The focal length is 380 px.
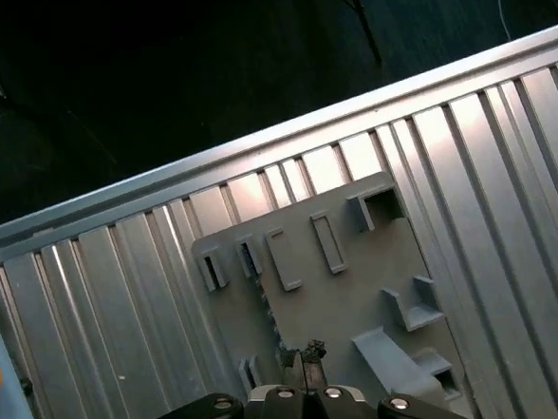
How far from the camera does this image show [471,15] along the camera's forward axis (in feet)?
4.07

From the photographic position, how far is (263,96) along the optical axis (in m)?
1.21

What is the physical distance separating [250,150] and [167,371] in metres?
0.23

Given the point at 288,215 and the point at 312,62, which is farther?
the point at 312,62

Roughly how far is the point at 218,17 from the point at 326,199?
1078 millimetres

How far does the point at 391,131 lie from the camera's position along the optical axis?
384mm

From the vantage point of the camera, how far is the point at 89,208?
37.5 cm

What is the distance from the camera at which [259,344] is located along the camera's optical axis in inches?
14.36

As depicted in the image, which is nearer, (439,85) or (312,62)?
(439,85)

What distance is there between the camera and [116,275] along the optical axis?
372 millimetres

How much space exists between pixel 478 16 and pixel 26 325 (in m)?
1.48

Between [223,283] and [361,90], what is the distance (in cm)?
103.4

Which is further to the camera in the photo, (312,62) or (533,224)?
(312,62)

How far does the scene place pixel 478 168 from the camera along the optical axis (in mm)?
380

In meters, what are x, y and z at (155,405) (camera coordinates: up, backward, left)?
(-0.193, -0.367, 0.122)

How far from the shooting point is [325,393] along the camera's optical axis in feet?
0.39

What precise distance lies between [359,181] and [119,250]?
250 mm

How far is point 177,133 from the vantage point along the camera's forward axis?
1192mm

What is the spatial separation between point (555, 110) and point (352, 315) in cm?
29.5

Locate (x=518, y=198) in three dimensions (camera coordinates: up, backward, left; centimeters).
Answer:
(1.2, -37.9, -24.2)

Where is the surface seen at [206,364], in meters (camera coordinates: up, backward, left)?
(-0.153, -0.369, 0.072)
